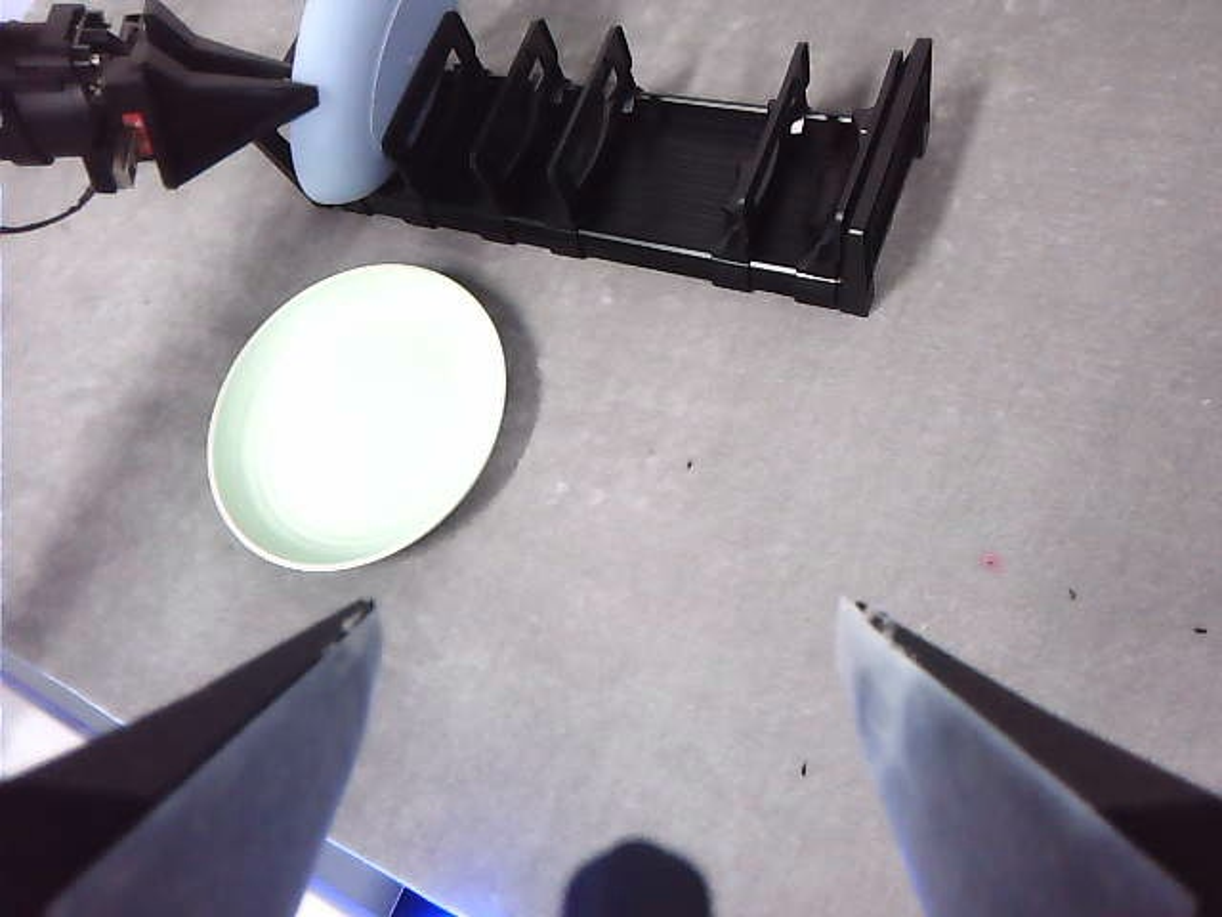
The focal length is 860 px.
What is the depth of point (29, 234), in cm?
70.1
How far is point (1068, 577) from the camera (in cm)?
40.5
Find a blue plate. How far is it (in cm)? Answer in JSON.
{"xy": [361, 88], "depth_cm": 47.2}
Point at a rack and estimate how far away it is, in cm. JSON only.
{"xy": [667, 161], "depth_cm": 54.1}
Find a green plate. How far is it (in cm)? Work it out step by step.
Position in the image: (358, 415)
Opposite edges: (236, 538), (477, 298)
Size in pixels = sqrt((477 - 236)^2 + (538 - 298)^2) = 340 px
True size: about 20.3 cm
Depth = focal length * true size / size in pixels = 860 * 20.3 / 340 = 51.3 cm
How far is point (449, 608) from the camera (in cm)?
48.8
